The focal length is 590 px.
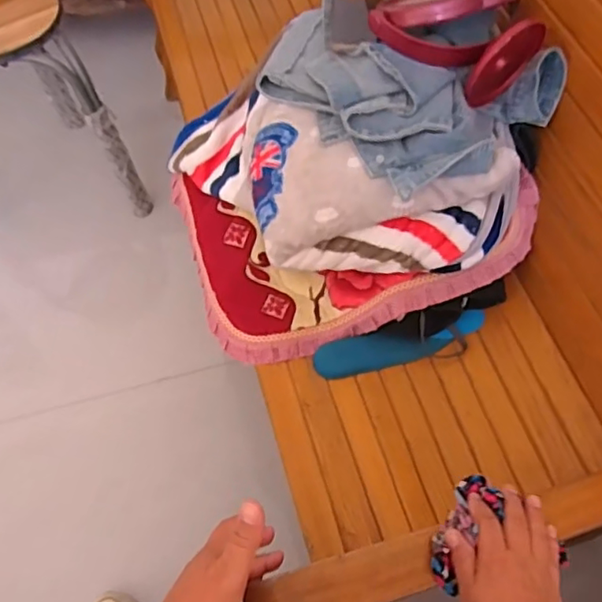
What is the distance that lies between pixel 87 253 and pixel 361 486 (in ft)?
4.387

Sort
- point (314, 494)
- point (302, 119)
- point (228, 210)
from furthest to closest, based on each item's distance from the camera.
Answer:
point (228, 210) → point (302, 119) → point (314, 494)

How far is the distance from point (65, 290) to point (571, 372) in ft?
4.959

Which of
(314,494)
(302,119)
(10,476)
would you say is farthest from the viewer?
(10,476)

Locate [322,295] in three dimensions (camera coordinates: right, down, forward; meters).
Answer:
(0.034, -0.006, 0.871)

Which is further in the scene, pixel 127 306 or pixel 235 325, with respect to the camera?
pixel 127 306

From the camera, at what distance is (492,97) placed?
2.631ft

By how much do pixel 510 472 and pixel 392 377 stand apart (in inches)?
8.26

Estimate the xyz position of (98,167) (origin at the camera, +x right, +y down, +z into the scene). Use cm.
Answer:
(-56.2, -36.7, 174.5)

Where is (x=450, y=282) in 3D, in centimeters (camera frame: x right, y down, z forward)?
(21.0, -2.4, 81.9)

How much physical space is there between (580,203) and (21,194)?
1.540 meters

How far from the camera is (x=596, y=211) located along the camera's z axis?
0.746 metres

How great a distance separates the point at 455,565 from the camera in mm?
478

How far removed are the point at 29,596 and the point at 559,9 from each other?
140.5 cm

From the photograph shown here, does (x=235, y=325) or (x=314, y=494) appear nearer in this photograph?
(x=314, y=494)

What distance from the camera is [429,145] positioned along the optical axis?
0.740 meters

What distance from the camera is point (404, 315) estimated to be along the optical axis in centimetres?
81.5

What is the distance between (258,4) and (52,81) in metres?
0.530

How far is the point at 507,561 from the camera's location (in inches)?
18.19

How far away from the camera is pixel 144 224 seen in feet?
5.785

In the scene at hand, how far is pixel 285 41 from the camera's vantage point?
0.889 m

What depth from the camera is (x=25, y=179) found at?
1.761m

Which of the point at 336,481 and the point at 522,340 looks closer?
the point at 336,481
